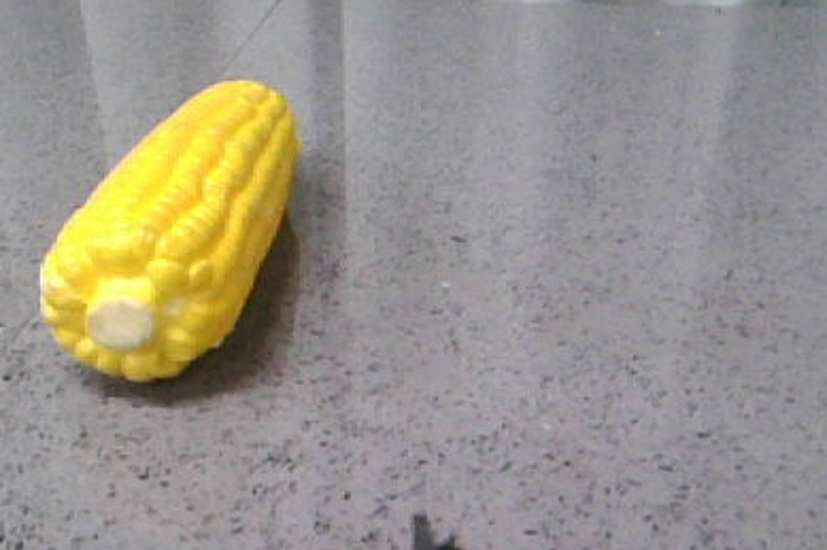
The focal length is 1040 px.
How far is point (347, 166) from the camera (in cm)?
41.6
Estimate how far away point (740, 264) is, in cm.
33.9
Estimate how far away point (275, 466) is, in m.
0.246
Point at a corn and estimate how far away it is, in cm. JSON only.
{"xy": [145, 275], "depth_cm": 25.2}
